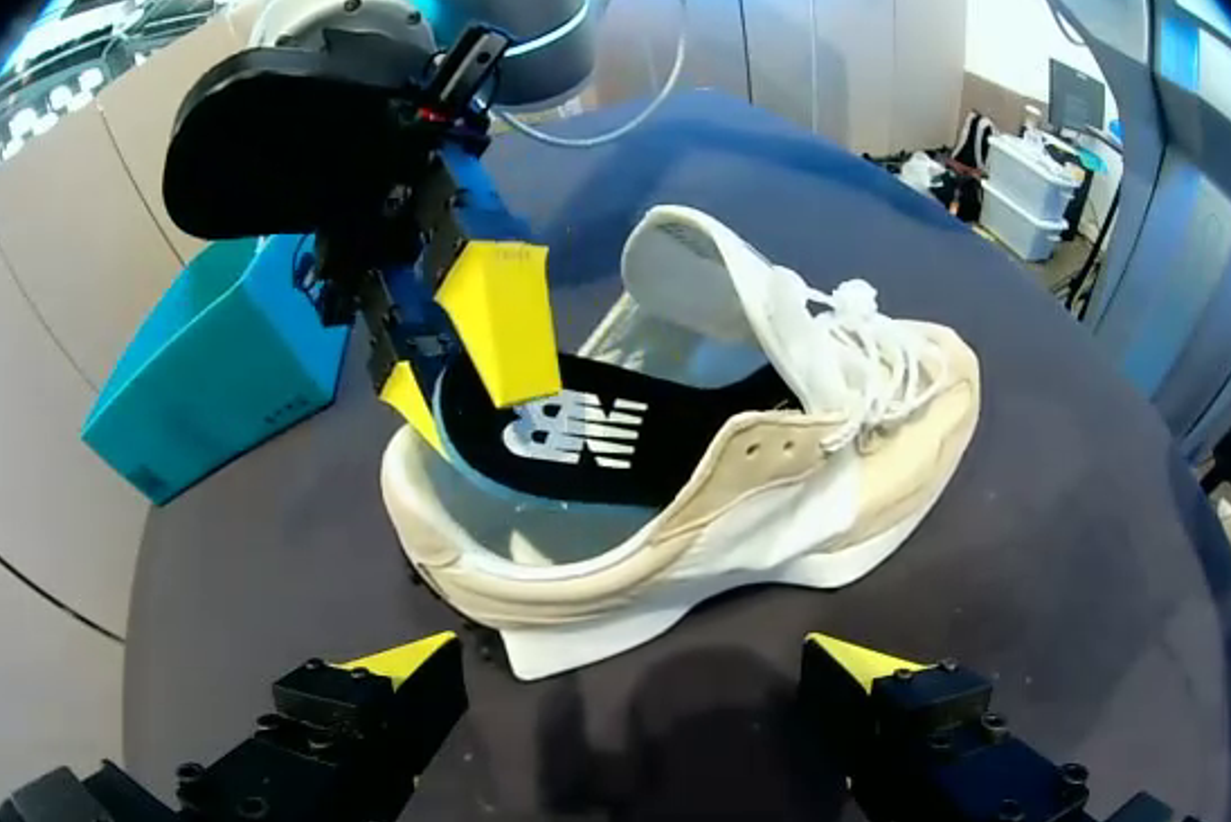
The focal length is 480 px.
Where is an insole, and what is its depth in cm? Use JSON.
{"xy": [622, 438], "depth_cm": 14.8}
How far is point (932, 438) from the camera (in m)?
0.183
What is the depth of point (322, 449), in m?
0.320
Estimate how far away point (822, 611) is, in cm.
20.1
